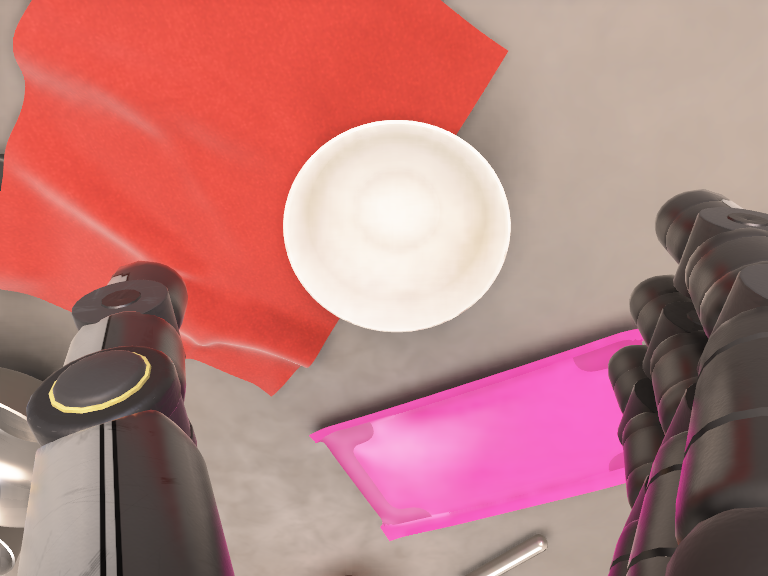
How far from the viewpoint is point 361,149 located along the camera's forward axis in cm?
23.5

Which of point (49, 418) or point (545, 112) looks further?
point (545, 112)

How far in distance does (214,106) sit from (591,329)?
0.28m

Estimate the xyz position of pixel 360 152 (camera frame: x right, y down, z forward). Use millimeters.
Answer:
(-13, -73, 236)

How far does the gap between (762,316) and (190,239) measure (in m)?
0.28

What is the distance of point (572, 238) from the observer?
0.901ft

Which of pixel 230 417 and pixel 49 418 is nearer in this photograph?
pixel 49 418

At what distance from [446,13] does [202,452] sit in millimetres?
376

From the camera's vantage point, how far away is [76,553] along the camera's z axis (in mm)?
64

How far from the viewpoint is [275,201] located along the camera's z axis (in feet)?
0.88

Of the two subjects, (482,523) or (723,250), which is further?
(482,523)

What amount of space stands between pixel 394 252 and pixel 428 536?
31.3 centimetres

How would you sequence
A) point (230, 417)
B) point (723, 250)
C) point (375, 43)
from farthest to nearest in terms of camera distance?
1. point (230, 417)
2. point (375, 43)
3. point (723, 250)

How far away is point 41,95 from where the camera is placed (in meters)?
0.24

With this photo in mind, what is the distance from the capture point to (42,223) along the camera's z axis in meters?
0.28

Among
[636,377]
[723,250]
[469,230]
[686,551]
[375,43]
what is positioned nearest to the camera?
[686,551]

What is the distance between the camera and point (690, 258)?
4.44 inches

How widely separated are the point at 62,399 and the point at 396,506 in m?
0.37

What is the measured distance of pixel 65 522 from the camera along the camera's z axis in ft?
0.22

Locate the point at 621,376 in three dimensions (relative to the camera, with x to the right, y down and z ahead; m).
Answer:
(0.087, 0.032, 0.160)

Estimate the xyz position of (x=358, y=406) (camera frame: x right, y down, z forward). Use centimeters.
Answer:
(-2.0, 9.5, 35.0)

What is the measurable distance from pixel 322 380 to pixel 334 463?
0.311 ft

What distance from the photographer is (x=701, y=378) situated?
0.239 ft
